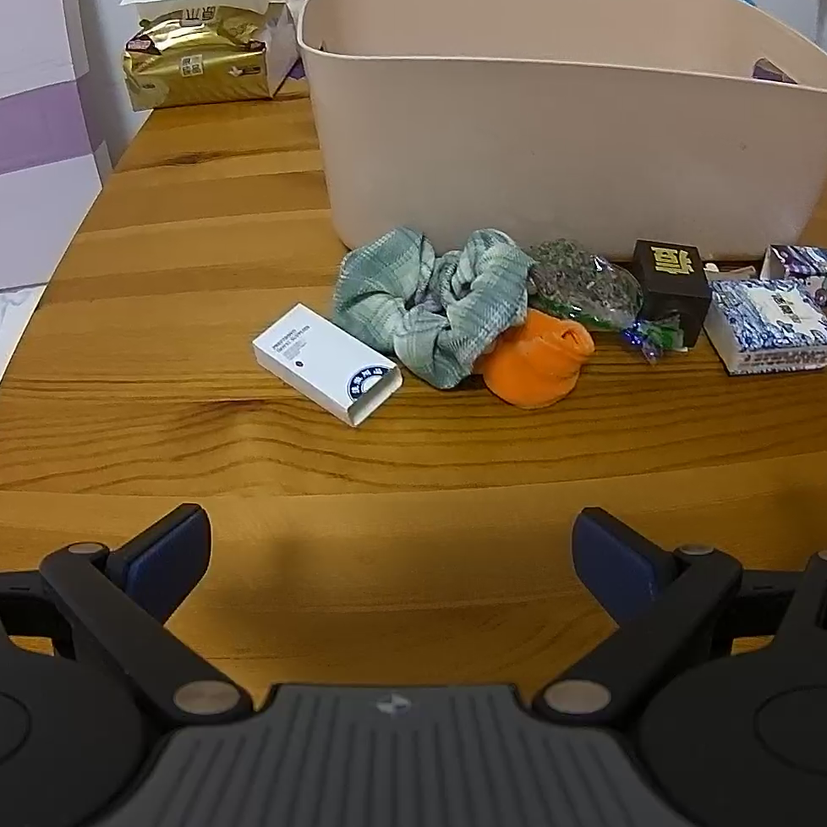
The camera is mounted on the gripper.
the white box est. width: 33 millimeters
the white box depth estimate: 261 millimeters
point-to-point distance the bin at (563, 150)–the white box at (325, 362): 137 millimeters
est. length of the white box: 61 millimeters
